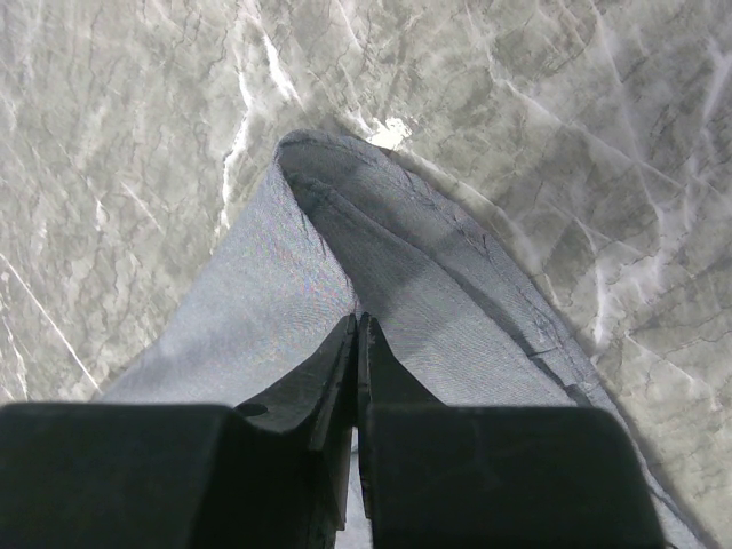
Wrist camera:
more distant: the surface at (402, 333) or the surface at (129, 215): the surface at (129, 215)
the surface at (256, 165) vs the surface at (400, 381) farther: the surface at (256, 165)
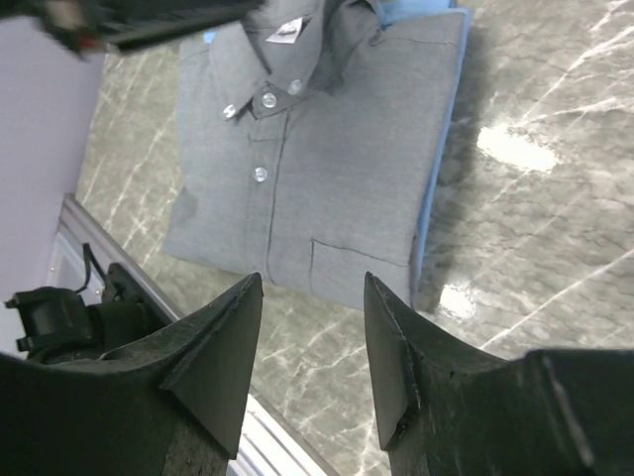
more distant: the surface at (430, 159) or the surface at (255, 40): the surface at (255, 40)
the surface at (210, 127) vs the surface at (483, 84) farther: the surface at (210, 127)
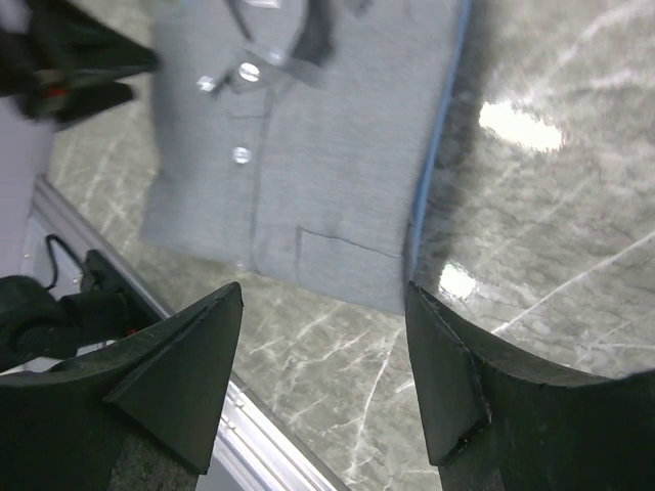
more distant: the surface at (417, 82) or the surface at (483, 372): the surface at (417, 82)
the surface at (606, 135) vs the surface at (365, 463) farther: the surface at (365, 463)
